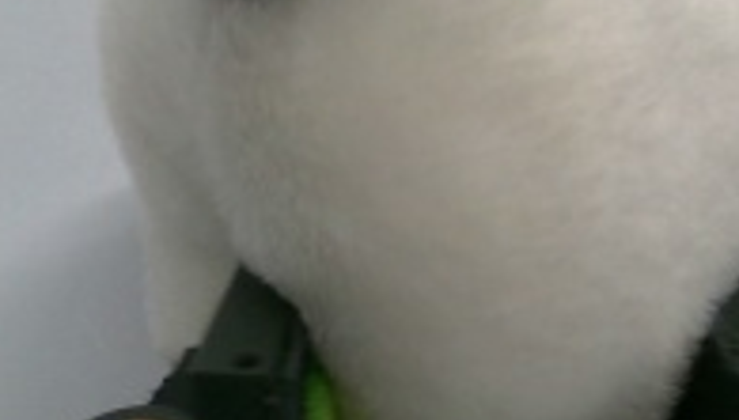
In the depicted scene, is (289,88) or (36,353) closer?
(289,88)

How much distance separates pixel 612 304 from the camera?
0.076 meters

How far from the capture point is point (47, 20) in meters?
0.203

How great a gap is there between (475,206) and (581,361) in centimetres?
2.0

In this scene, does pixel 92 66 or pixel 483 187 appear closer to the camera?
pixel 483 187

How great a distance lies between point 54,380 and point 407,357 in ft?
0.320

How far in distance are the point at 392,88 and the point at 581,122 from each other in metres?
0.016

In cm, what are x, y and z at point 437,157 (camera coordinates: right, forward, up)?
(0.6, 7.2, 0.5)

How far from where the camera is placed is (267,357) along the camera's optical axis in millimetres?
77

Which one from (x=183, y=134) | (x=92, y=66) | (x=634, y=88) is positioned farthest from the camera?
(x=92, y=66)

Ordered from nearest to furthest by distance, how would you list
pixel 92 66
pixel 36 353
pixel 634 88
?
pixel 634 88, pixel 36 353, pixel 92 66

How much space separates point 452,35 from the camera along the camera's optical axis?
0.228 ft

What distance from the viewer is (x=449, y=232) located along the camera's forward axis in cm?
7.4

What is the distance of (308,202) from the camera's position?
0.261 ft

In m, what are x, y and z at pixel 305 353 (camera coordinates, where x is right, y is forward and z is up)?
(-0.007, 0.085, -0.015)

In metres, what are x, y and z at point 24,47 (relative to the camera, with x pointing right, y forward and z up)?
(-0.079, 0.195, 0.037)

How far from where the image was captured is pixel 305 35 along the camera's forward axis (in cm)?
7.4

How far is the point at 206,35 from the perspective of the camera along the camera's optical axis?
0.264 ft

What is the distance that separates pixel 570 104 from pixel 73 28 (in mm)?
165

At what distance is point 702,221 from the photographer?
76 millimetres
